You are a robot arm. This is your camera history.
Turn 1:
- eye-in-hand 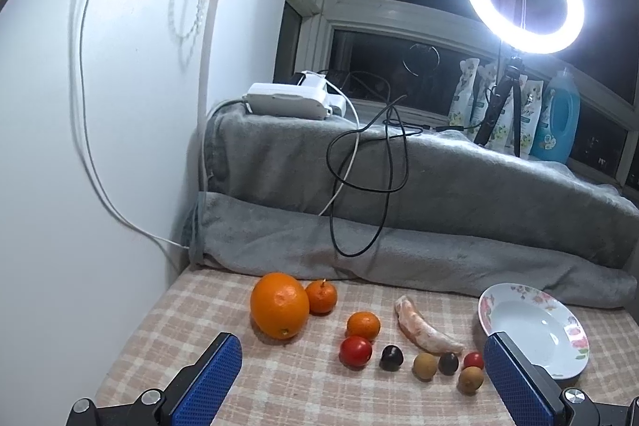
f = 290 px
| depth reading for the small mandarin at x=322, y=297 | 332 millimetres |
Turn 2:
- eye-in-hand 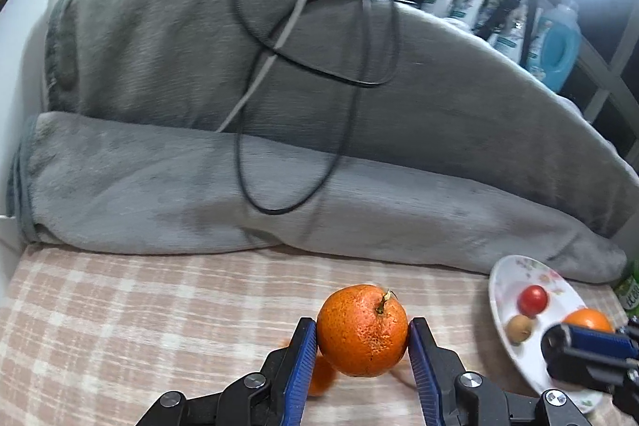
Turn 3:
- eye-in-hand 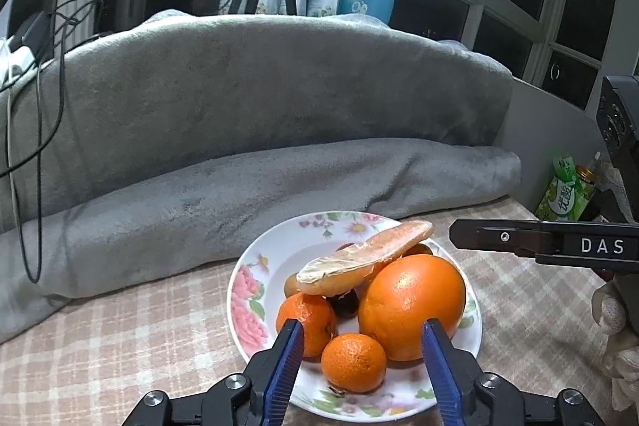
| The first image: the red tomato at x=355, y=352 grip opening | 33 millimetres |
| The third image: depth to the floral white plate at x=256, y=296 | 187 millimetres |
